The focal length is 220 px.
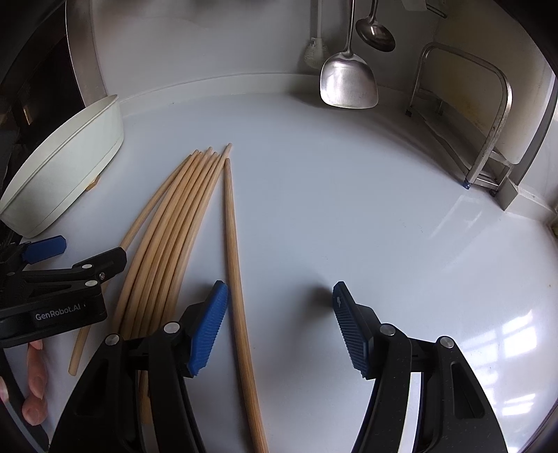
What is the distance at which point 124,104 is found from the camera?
328mm

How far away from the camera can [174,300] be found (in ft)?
0.394

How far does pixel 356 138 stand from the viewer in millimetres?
234

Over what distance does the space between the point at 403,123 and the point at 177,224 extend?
0.365m

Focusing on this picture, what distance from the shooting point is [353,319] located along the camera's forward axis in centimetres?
8.4

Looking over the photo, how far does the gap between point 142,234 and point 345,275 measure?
0.159m

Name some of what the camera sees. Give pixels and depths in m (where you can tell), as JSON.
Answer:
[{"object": "metal rack", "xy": [488, 115]}, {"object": "ladle", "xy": [374, 31]}, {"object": "steel spatula", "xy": [348, 79], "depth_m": 0.245}]

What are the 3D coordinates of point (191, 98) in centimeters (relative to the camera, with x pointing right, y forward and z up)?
(-17.9, 34.4, 28.3)

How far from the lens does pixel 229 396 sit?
0.091m

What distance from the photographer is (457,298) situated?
11.7 cm

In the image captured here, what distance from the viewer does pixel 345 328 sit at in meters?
0.094

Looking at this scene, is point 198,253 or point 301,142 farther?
point 301,142

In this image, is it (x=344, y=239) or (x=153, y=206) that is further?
(x=153, y=206)

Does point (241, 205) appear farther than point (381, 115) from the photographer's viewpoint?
No

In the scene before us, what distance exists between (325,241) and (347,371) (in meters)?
0.088

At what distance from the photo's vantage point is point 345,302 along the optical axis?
0.098 metres

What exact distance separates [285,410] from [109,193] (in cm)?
26.5

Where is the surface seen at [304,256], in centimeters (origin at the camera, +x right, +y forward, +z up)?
(1.6, 14.1, -1.3)
